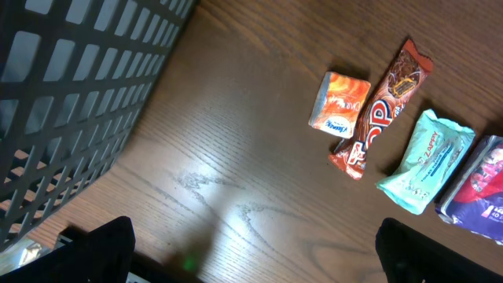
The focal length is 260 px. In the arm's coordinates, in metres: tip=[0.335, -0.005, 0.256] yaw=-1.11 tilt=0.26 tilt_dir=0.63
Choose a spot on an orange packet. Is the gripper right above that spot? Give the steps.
Orange packet: pixel (343, 91)
Going straight down, the gripper lands at: (261, 127)
Error right in the image ~ 0.100 m
Error up in the image ~ 0.050 m
Image right, in the arm's axes = (cos(yaw), sin(yaw)) = (cos(-1.11), sin(-1.11)) = (0.445, -0.896)
Image up, in the arm's axes = (-sin(yaw), cos(yaw)) = (0.896, 0.445)
Move = error right * image right + error up * image up = 0.100 * (0.445, -0.896) + 0.050 * (0.896, 0.445) = (0.089, -0.067) m
New position = tip + move = (0.335, -0.005) + (0.089, -0.067) = (0.424, -0.072) m
Length of the move = sqrt(0.089**2 + (-0.067)**2) = 0.111 m
Lined up (within 0.02 m)? 0.111 >= 0.02, so no
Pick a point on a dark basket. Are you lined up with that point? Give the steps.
Dark basket: pixel (86, 48)
Going straight down, the gripper lands at: (261, 127)
Error right in the image ~ -0.112 m
Error up in the image ~ 0.078 m
Image right, in the arm's axes = (cos(yaw), sin(yaw)) = (cos(-1.11), sin(-1.11)) = (0.445, -0.896)
Image up, in the arm's axes = (-sin(yaw), cos(yaw)) = (0.896, 0.445)
Move = error right * image right + error up * image up = -0.112 * (0.445, -0.896) + 0.078 * (0.896, 0.445) = (0.020, 0.135) m
New position = tip + move = (0.335, -0.005) + (0.020, 0.135) = (0.355, 0.130) m
Length of the move = sqrt(0.020**2 + 0.135**2) = 0.136 m
Lined up (within 0.02 m)? 0.136 >= 0.02, so no
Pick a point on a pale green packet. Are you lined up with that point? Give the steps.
Pale green packet: pixel (441, 140)
Going straight down, the gripper lands at: (261, 127)
Error right in the image ~ 0.220 m
Error up in the image ~ -0.007 m
Image right, in the arm's axes = (cos(yaw), sin(yaw)) = (cos(-1.11), sin(-1.11)) = (0.445, -0.896)
Image up, in the arm's axes = (-sin(yaw), cos(yaw)) = (0.896, 0.445)
Move = error right * image right + error up * image up = 0.220 * (0.445, -0.896) + (-0.007) * (0.896, 0.445) = (0.092, -0.200) m
New position = tip + move = (0.335, -0.005) + (0.092, -0.200) = (0.427, -0.205) m
Length of the move = sqrt(0.092**2 + (-0.200)**2) = 0.220 m
Lined up (within 0.02 m)? 0.220 >= 0.02, so no
